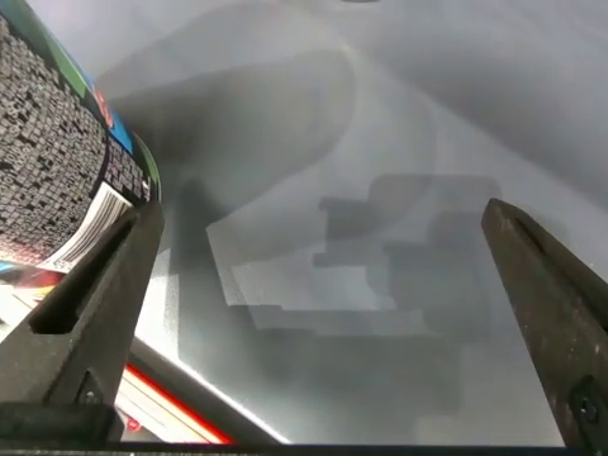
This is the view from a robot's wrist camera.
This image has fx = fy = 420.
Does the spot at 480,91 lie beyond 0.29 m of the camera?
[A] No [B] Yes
A

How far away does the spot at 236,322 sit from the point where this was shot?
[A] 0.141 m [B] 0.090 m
A

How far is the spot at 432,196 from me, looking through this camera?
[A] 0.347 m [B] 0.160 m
B

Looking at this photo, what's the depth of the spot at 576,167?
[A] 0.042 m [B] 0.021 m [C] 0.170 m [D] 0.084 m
C

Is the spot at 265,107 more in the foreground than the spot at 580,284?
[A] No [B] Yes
A

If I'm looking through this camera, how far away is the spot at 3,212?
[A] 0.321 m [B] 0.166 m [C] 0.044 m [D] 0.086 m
D

